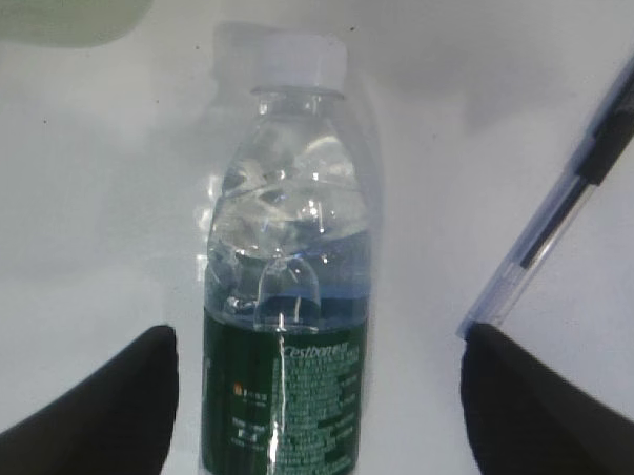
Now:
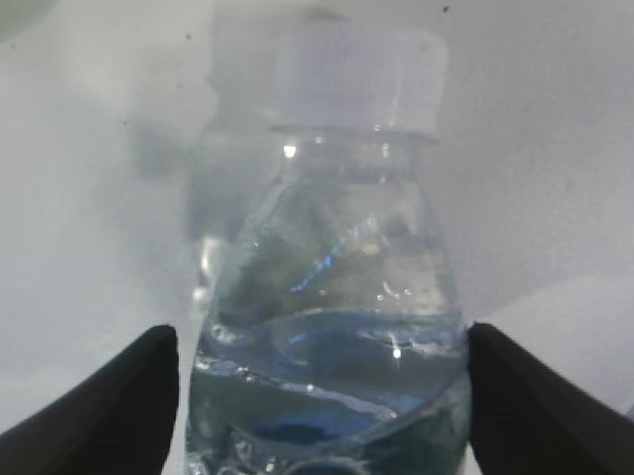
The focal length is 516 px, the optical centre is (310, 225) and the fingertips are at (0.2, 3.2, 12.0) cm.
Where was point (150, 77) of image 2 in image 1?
[174, 73]
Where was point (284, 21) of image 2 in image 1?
[254, 35]
